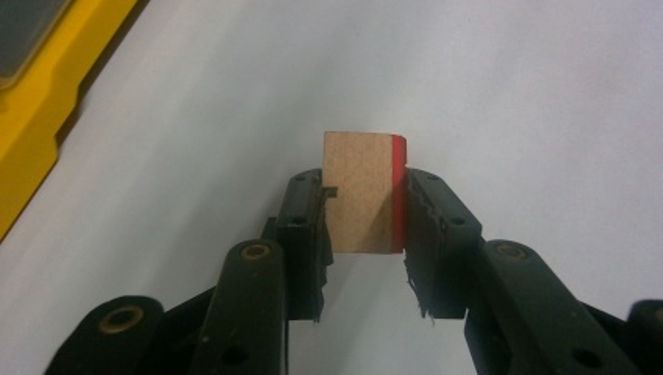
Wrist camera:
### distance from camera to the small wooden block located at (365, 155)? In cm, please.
8.7 centimeters

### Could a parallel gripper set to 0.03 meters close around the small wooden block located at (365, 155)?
yes

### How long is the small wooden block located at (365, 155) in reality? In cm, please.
3.1 centimeters

